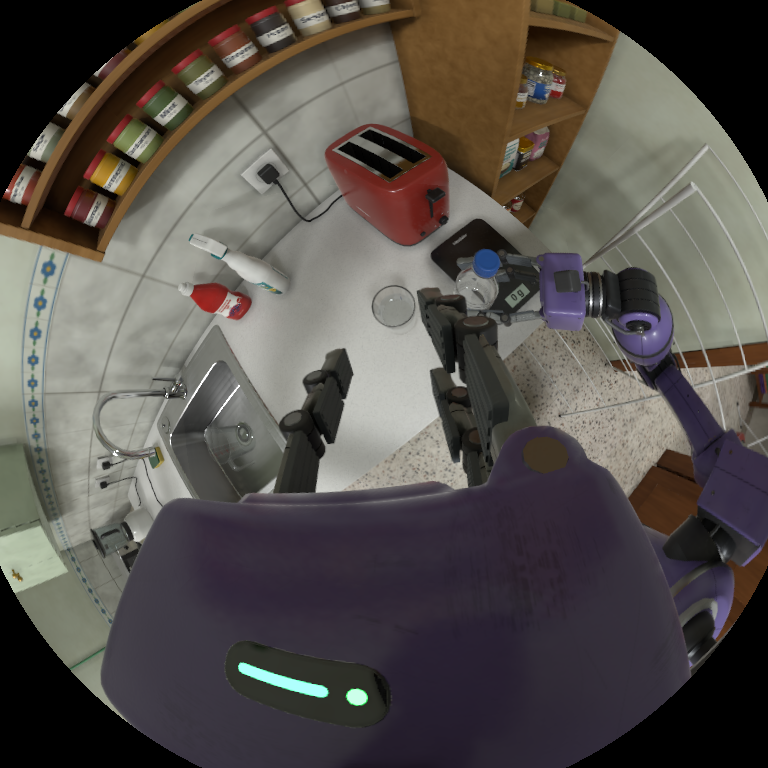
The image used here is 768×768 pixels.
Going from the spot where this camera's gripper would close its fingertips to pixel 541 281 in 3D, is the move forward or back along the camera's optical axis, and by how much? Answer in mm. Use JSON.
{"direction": "forward", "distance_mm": 122}

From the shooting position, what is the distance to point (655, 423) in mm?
1081

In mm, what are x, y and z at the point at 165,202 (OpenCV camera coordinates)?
(-416, -346, 269)

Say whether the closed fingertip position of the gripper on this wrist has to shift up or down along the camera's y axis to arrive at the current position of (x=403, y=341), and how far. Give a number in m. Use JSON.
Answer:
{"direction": "up", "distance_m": 0.081}

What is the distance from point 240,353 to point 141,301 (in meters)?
0.32

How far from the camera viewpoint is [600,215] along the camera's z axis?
0.59m

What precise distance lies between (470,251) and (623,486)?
75.97 inches

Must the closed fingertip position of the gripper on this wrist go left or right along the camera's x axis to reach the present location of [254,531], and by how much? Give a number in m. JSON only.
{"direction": "left", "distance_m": 0.021}

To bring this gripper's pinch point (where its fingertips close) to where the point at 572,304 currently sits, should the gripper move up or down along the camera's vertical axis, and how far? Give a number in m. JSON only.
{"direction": "up", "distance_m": 0.086}

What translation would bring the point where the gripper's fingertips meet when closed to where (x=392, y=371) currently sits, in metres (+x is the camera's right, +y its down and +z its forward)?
(0.016, -0.017, 0.391)

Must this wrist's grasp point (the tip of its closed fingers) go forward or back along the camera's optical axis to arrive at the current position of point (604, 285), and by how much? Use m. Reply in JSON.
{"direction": "forward", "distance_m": 0.071}

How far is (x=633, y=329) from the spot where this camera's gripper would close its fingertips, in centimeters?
34.2

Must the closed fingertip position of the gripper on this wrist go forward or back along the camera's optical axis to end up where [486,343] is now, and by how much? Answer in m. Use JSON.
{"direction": "back", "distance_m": 0.079}

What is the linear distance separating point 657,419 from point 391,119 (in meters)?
2.28

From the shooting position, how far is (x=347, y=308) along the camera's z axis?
0.56 meters

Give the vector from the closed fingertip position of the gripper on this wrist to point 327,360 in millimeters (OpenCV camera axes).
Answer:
(-36, -5, 4)

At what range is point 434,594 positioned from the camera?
2.0 cm

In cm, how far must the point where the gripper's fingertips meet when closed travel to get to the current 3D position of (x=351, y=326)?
43.2

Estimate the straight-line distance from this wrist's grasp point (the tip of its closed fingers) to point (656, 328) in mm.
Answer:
397

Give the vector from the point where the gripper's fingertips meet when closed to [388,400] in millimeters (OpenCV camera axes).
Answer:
(8, 44, 394)
